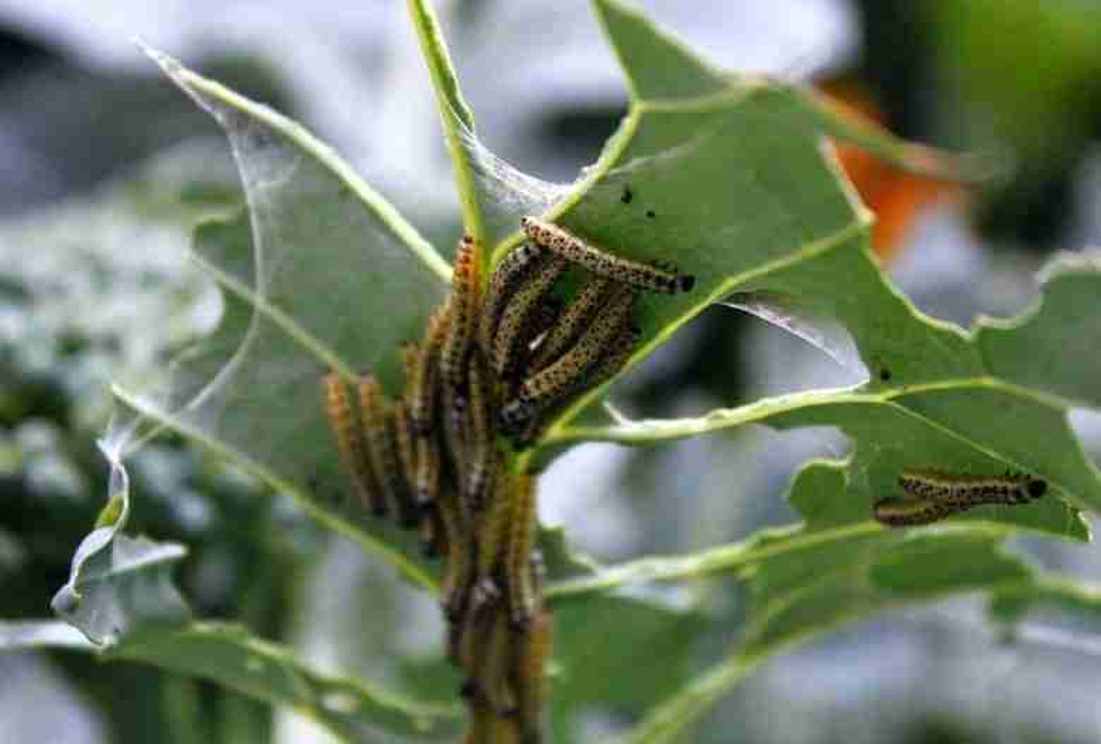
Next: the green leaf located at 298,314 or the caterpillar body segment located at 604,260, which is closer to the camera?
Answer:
The caterpillar body segment
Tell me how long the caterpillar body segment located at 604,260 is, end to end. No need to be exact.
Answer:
1 inch
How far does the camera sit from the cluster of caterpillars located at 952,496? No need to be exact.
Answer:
13 inches
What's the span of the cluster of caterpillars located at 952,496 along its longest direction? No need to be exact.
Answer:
1 inch
